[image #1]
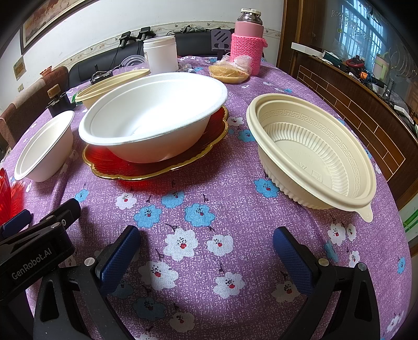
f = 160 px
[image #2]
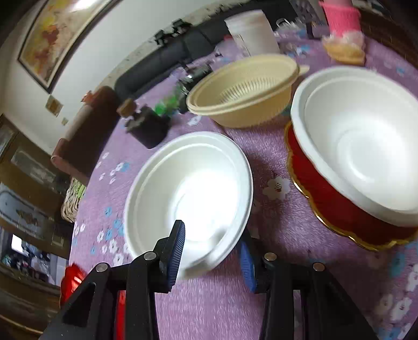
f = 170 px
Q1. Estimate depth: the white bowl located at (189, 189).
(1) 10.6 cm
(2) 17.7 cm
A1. 2

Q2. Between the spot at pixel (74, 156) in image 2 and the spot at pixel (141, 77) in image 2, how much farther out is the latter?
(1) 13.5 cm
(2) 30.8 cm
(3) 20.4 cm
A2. 3

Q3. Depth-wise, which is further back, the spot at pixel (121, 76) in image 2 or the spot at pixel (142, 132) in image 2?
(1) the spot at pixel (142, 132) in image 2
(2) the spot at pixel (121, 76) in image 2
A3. 2

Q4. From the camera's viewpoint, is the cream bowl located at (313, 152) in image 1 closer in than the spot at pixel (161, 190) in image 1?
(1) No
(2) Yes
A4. 1

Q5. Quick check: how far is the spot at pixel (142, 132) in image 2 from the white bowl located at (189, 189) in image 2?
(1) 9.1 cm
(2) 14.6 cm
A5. 2

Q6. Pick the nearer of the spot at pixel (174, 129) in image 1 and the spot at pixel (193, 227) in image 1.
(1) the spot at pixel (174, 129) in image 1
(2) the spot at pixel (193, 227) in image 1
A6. 1

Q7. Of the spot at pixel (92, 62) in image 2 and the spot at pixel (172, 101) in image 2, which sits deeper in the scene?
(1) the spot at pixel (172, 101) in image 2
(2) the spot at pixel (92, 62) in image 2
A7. 2

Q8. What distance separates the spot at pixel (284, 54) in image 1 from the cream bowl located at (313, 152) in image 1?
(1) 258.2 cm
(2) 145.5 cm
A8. 2

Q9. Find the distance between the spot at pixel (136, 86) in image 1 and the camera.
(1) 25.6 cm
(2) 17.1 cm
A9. 2

